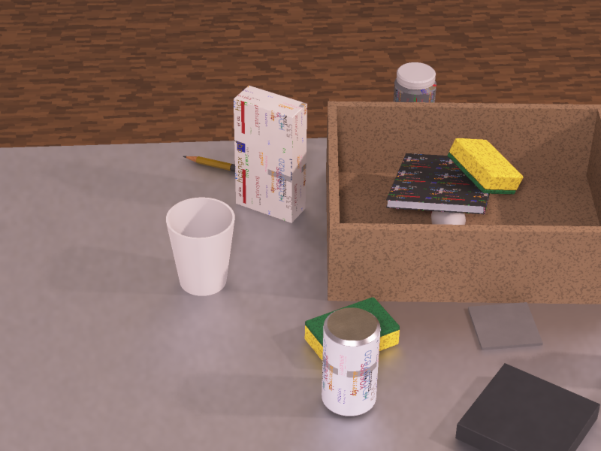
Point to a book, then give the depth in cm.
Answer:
[435, 186], 183.7 cm

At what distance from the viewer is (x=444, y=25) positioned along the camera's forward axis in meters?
4.122

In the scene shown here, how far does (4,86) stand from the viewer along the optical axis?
12.540ft

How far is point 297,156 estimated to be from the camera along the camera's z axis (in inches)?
73.29

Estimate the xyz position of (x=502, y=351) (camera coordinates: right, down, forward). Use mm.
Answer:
(256, 159, 1713)

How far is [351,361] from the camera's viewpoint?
1.561 metres

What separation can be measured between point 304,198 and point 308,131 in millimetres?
1740

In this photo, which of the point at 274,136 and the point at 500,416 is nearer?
the point at 500,416

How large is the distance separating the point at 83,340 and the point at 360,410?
1.222 ft

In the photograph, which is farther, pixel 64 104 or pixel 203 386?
pixel 64 104

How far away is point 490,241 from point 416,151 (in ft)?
0.993

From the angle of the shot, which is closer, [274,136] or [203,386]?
[203,386]

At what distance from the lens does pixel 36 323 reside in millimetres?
1746

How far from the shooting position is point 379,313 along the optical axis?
1.721 m

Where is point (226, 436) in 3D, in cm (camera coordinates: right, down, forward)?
(-8.7, 24.8, 159.3)

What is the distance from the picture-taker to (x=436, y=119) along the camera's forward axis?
195.4 centimetres

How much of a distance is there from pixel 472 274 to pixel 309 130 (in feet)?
6.373

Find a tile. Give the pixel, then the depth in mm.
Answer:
[505,326], 1744 mm

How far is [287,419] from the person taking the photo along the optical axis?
1.616 m
